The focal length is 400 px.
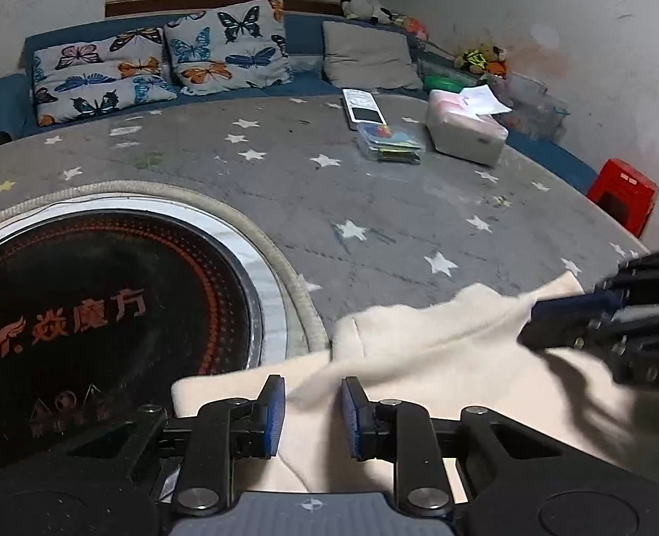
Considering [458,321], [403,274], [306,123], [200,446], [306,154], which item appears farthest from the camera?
[306,123]

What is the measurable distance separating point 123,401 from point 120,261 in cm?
10.8

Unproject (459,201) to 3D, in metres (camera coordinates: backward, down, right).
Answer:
(-0.366, -0.065, 0.126)

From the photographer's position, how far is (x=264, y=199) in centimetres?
31.0

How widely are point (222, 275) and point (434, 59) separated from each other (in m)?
2.553

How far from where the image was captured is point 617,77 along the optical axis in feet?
4.777

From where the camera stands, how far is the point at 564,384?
19.3 cm

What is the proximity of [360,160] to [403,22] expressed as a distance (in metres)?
2.534

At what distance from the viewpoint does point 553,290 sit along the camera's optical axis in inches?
9.34

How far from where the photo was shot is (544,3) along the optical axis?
1.630 meters

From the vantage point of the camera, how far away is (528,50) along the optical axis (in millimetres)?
1848

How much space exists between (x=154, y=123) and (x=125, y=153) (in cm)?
9.0

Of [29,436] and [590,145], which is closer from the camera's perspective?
[29,436]

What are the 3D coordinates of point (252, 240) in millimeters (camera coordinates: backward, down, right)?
(-270, -19, -53)

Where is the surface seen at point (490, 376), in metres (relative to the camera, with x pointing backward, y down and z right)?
(-0.188, 0.055, 0.084)

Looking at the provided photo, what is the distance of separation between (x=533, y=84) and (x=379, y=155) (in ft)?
6.198

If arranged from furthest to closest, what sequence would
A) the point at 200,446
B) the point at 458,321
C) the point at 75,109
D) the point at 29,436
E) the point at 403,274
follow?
1. the point at 75,109
2. the point at 403,274
3. the point at 458,321
4. the point at 29,436
5. the point at 200,446

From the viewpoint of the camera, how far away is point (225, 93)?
1.617 m

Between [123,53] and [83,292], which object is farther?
[123,53]

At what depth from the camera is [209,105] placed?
1.581 ft

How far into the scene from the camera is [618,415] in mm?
179

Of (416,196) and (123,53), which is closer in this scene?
(416,196)

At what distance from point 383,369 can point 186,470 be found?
0.386 feet
